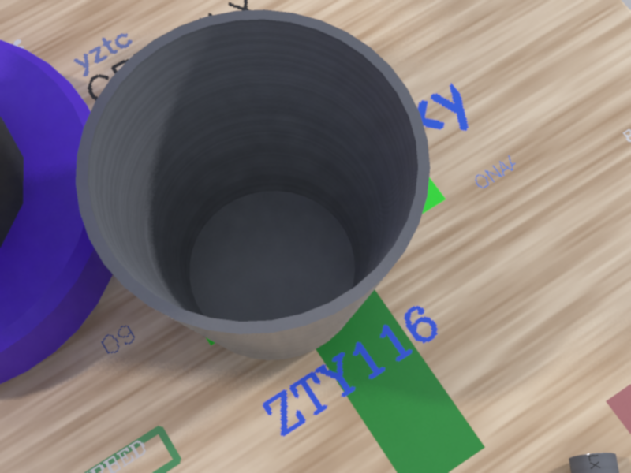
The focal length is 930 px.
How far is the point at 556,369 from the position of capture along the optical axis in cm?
30.5

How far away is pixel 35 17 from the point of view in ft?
1.158

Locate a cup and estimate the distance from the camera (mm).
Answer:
[254,178], 315 mm

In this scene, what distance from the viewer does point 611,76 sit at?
0.341 meters

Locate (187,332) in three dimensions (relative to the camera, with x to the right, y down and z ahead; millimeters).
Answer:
(-43, 32, 311)

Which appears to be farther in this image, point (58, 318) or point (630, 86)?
point (630, 86)

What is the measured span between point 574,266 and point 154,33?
0.176 m

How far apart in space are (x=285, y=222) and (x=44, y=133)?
0.277 feet

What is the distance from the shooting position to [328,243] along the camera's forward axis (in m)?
0.316

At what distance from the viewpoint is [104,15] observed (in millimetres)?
353

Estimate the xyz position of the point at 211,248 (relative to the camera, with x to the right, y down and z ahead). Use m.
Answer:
(-0.035, 0.004, 0.316)

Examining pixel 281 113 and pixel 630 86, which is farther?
pixel 630 86

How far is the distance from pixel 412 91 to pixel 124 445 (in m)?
0.161

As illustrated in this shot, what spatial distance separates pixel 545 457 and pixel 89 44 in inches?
8.66

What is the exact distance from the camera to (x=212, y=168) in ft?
0.983

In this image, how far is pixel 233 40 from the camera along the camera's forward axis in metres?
0.253

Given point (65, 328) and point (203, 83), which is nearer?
point (203, 83)

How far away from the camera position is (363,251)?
0.299 metres
